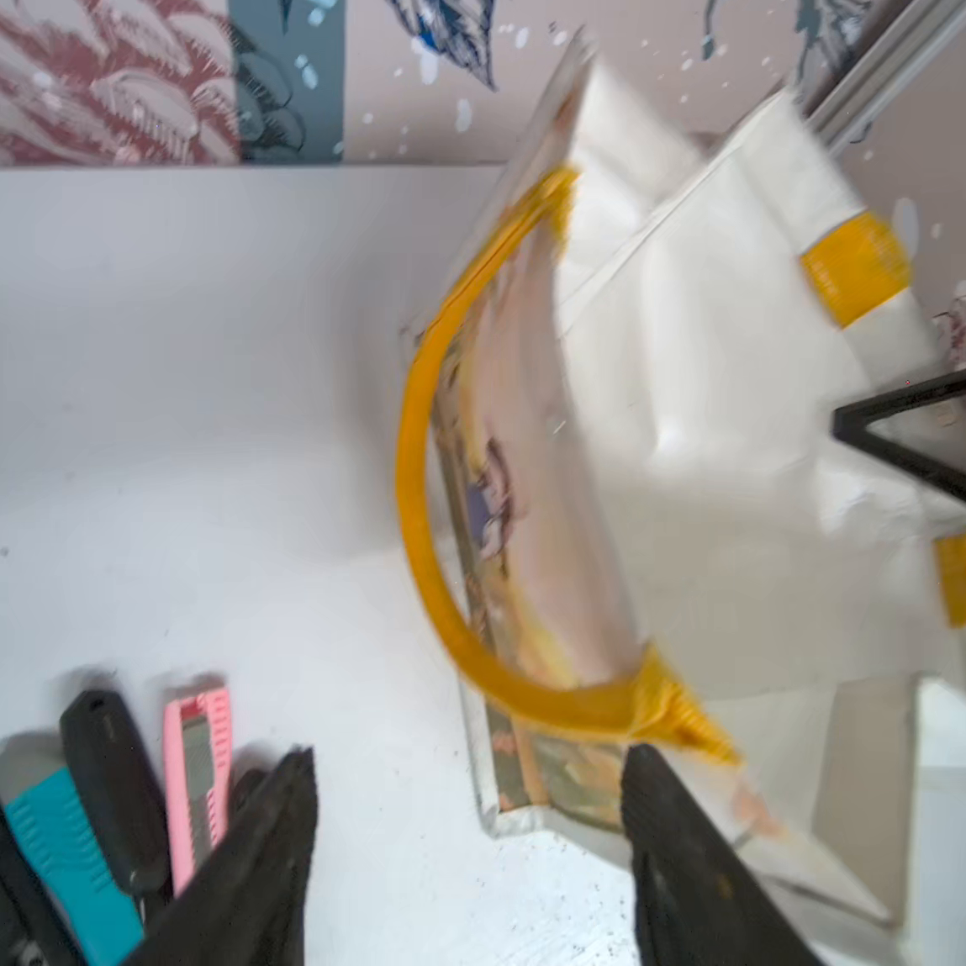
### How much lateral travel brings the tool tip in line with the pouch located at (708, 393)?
11.4 cm right.

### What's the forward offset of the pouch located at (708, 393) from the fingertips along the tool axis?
18.2 cm.

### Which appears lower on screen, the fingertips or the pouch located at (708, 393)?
The fingertips.

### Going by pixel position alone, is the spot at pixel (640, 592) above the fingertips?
Yes.

